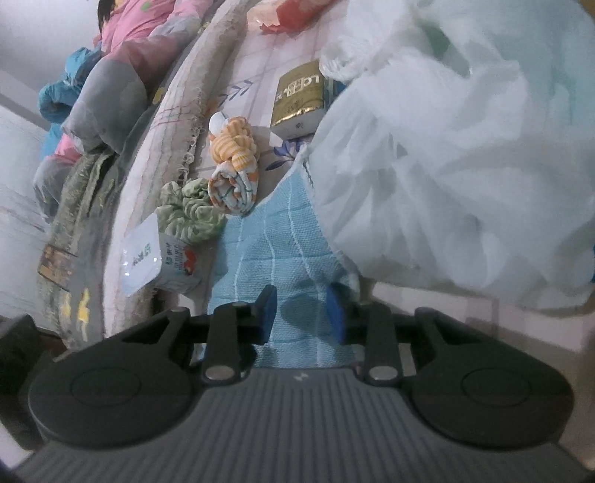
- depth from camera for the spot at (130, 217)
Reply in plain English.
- Maybe 26.0 cm.
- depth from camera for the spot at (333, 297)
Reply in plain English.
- Maybe 11.8 cm.
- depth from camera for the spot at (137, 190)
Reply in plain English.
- Maybe 27.0 cm.
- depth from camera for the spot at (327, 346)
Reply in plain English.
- Maybe 12.6 cm.
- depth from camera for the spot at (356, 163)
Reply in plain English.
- Maybe 11.1 cm.
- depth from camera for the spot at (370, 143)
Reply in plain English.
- Maybe 10.6 cm.
